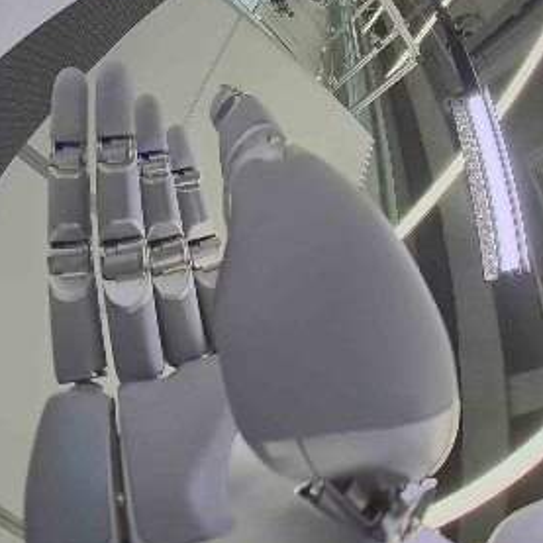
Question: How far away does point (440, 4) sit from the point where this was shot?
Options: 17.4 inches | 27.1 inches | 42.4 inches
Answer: 17.4 inches

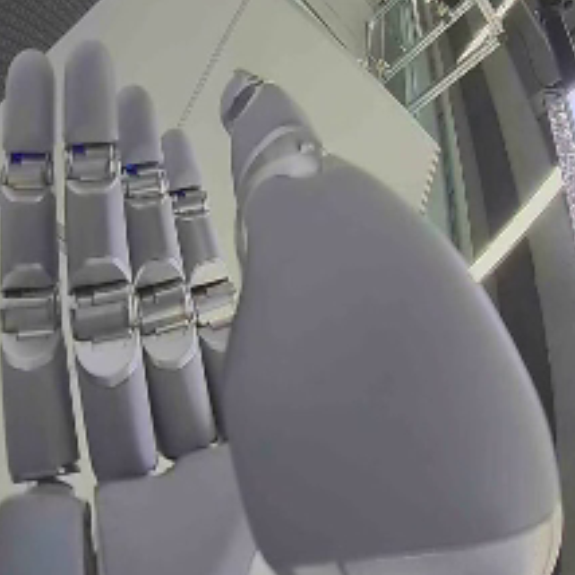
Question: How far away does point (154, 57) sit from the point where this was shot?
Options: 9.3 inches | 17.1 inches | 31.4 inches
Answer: 31.4 inches

